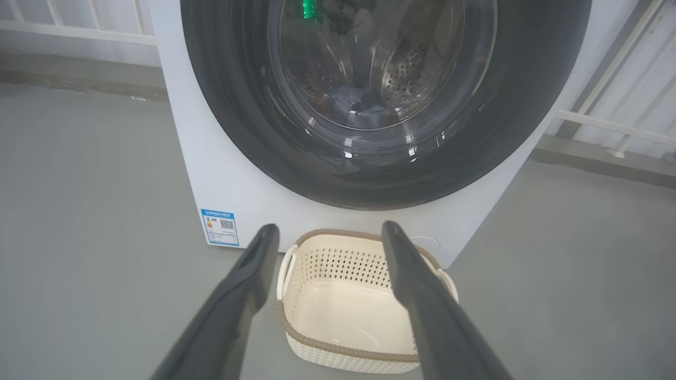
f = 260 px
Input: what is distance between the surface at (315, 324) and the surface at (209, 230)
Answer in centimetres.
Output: 29.3 centimetres
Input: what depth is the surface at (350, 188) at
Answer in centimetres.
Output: 42.6 centimetres
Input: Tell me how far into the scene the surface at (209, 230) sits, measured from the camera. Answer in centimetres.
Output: 54.8 centimetres
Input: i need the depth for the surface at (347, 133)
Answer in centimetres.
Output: 42.9 centimetres
